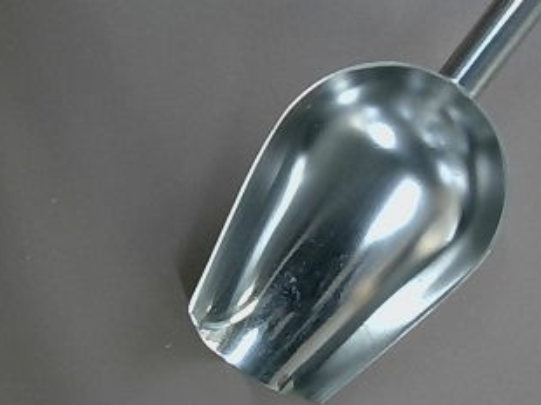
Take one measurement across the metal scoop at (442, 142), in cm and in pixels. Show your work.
True span ≈ 7.6 cm
Edges: (369, 63), (502, 208)
Span in pixels = √((502 − 369)² + (208 − 63)²) = 197 px
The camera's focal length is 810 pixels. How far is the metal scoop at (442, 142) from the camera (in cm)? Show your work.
Distance = focal length × true span ÷ span in pixels = 810 × 7.6 ÷ 197 = 31.2 cm
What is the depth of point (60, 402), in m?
0.342
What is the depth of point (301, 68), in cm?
34.3
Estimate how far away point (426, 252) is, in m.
0.325
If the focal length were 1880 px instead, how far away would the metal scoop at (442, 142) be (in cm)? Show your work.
Distance = focal length × true span ÷ span in pixels = 1880 × 7.6 ÷ 197 = 72.5 cm
